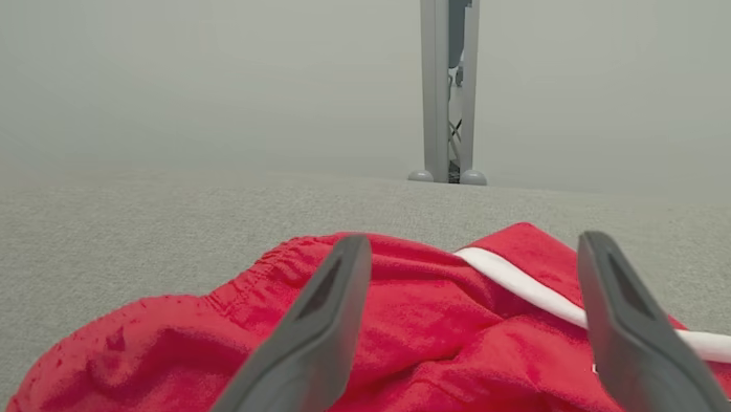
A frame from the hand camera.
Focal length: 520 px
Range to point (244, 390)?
72 millimeters.
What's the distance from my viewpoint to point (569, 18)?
608 millimeters.
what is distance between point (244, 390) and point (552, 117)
675 millimeters.
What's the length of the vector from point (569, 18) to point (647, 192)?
275 millimeters.
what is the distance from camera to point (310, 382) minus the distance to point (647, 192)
-610 millimeters.
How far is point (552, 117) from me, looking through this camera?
674 millimeters.
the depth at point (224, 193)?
441 millimeters.
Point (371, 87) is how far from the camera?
713 millimeters.
